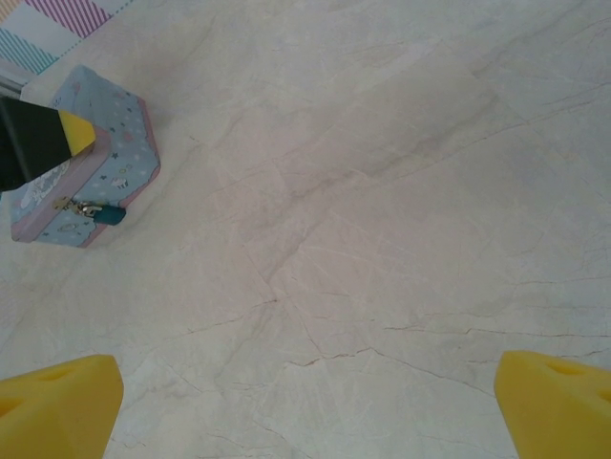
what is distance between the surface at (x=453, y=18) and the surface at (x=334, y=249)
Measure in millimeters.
175 millimeters
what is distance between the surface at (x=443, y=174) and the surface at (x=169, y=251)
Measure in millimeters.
265 millimeters
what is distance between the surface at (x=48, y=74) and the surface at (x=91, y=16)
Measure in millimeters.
165 millimeters
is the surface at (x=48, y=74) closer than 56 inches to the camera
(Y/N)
Y
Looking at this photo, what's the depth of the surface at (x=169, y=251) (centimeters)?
37.2 centimeters
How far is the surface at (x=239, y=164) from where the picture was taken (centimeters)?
33.9 centimeters
